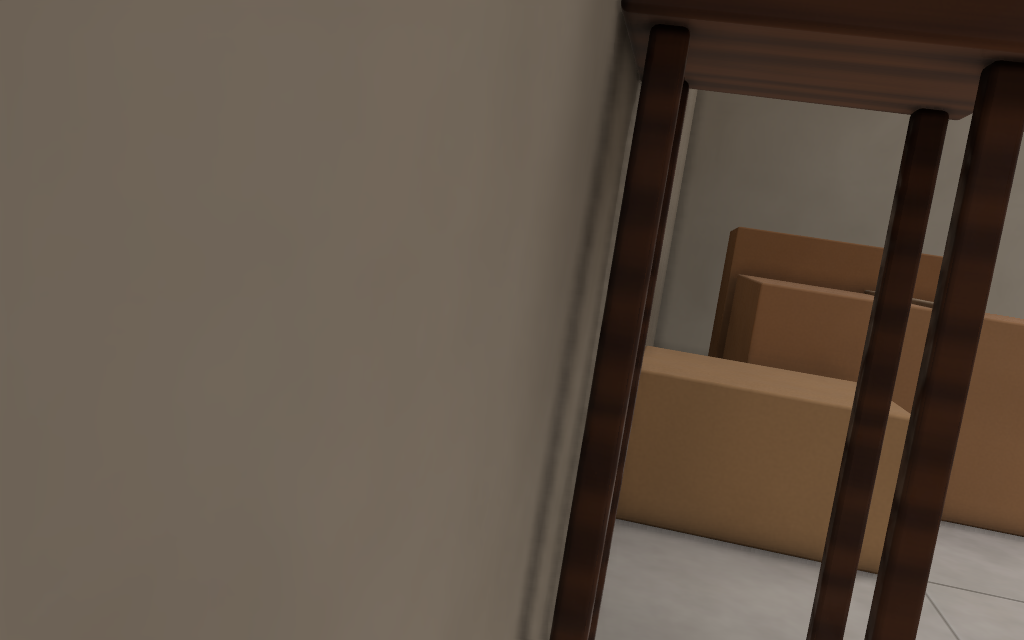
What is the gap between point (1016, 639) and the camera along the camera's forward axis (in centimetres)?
101.6

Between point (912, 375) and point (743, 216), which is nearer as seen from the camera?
point (912, 375)

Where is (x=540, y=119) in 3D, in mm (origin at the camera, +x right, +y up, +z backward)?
(11, 75, -322)

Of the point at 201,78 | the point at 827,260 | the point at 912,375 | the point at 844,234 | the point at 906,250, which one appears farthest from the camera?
the point at 844,234

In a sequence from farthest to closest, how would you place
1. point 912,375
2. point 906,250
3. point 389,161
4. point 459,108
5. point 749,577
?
point 912,375, point 749,577, point 906,250, point 459,108, point 389,161

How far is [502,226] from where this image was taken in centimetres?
28.9

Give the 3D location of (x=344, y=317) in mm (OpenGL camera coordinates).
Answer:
(-32, 0, -164)

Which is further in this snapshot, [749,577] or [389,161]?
[749,577]

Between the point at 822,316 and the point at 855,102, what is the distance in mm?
913

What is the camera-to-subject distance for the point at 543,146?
33.7cm

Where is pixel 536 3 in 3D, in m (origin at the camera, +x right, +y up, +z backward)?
(0.008, 0.103, -0.281)

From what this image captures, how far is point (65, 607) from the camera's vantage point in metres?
0.097

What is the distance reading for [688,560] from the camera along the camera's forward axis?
3.642 feet

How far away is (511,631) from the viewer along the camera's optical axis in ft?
1.645

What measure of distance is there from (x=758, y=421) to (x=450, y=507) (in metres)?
0.968

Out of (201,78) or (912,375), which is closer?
(201,78)

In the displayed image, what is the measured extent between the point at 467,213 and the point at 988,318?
1.466 metres

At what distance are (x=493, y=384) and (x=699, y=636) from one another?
0.679 metres

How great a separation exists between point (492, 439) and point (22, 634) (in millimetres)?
251

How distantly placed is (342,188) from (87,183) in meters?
0.066

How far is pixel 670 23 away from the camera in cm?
50.9

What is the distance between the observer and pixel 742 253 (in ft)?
7.219

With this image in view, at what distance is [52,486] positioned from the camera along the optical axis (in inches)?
3.60
